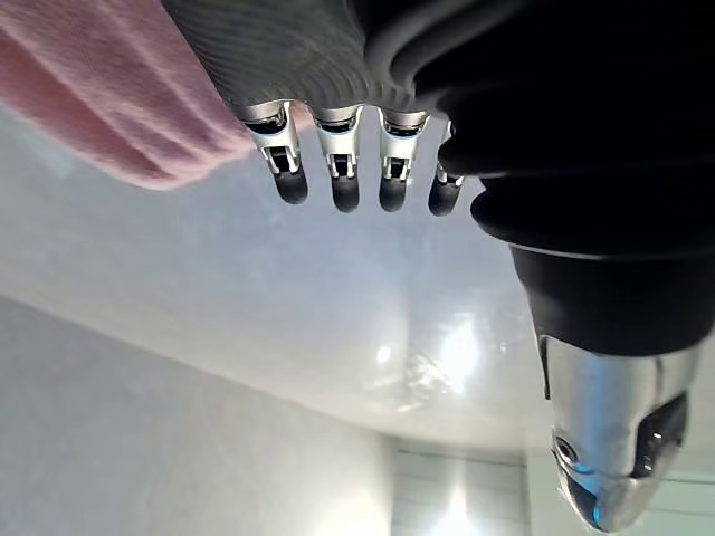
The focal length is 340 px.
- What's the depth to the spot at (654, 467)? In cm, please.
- Looks like 11.0 cm.
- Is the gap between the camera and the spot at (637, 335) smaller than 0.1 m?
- Yes.
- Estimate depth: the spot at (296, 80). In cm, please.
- It's roughly 8.6 cm from the lens.
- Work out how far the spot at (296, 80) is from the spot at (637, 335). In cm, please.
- Best guess: 9.4 cm.
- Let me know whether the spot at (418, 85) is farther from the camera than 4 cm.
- Yes.
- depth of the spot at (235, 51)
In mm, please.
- Roughly 77 mm from the viewpoint.
